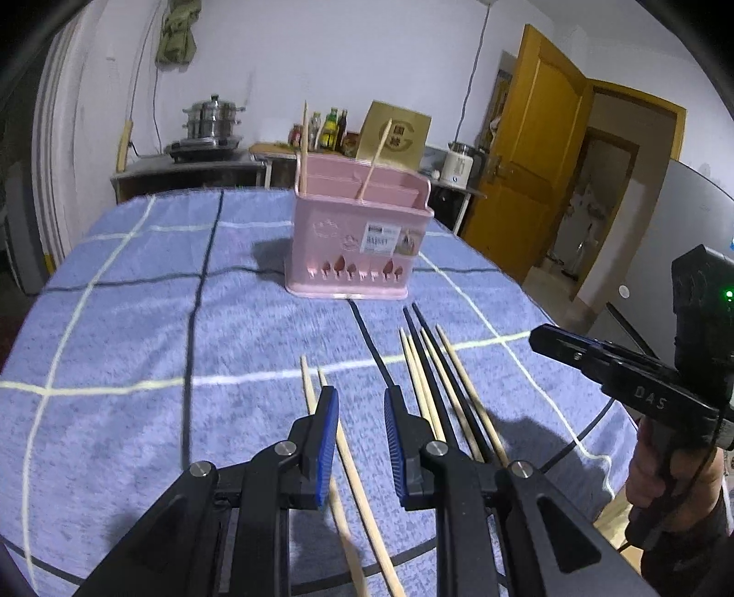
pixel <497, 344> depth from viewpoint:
312 mm.
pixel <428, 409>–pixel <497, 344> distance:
148 mm.
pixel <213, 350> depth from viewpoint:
214 mm.
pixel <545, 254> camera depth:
2970 mm.
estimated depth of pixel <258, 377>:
208 mm.
